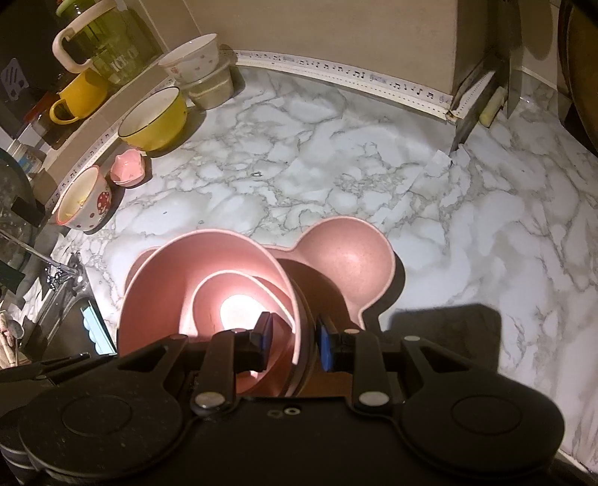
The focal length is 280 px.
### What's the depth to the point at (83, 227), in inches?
14.4 in

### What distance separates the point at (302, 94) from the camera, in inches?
15.0 in

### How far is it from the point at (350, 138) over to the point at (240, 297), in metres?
0.258 m

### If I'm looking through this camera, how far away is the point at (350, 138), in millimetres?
329 mm

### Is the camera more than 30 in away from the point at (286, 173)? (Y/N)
N

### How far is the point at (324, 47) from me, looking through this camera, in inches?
11.3 in

